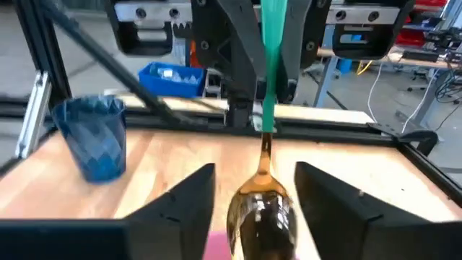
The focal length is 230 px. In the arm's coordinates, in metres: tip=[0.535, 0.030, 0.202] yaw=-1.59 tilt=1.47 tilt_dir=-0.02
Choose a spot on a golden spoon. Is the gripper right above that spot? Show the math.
Golden spoon: pixel (260, 212)
Going straight down, the gripper lands at: (254, 170)
Offset right in the image ≈ 0.001 m
Offset up in the image ≈ -0.024 m
Image right, in the arm's axes = (cos(yaw), sin(yaw)) = (cos(-1.59), sin(-1.59)) = (-0.019, -1.000)
Image up, in the arm's axes = (-sin(yaw), cos(yaw)) = (1.000, -0.019)
Move = offset right · image right + offset up · image up = 0.001 · (-0.019, -1.000) + (-0.024) · (1.000, -0.019) = (-0.024, -0.001) m
Target = tip + move = (0.535, 0.030) + (-0.024, -0.001) = (0.511, 0.029) m
Length of the move = √((-0.024)² + (-0.001)²) = 0.024 m
Lined up (within 0.02 m)? 0.024 ≥ 0.02, so no
